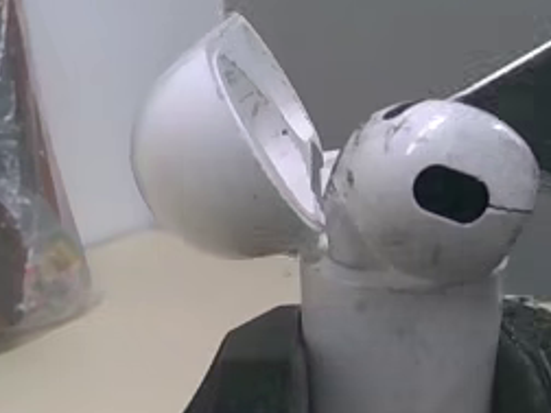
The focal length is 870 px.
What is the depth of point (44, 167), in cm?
63.3
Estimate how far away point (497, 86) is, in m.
0.10
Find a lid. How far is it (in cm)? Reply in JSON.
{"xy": [215, 140], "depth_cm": 7.6}
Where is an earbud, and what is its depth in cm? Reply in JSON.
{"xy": [431, 186], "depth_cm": 7.1}
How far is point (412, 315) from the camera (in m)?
0.08
